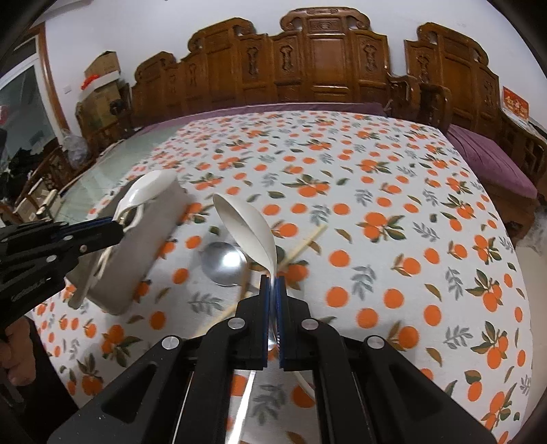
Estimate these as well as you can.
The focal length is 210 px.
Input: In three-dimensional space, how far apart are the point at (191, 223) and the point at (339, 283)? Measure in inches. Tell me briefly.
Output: The distance of the point at (191, 223) from the point at (339, 283) is about 8.0 in.
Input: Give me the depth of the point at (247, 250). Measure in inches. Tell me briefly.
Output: In this image, the depth of the point at (247, 250) is roughly 6.3 in.
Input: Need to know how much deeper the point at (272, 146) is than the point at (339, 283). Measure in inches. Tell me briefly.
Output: With the point at (339, 283) set to zero depth, the point at (272, 146) sits at 8.5 in.
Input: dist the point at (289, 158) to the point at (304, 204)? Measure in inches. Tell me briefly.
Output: The point at (304, 204) lies at a distance from the point at (289, 158) of about 5.0 in.
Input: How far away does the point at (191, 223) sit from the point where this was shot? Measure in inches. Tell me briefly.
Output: The point at (191, 223) is at a depth of 10.8 in.
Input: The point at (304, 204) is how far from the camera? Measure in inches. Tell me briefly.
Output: The camera sees the point at (304, 204) at a depth of 10.5 in.
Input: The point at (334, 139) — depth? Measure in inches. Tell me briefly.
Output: The depth of the point at (334, 139) is 15.4 in.
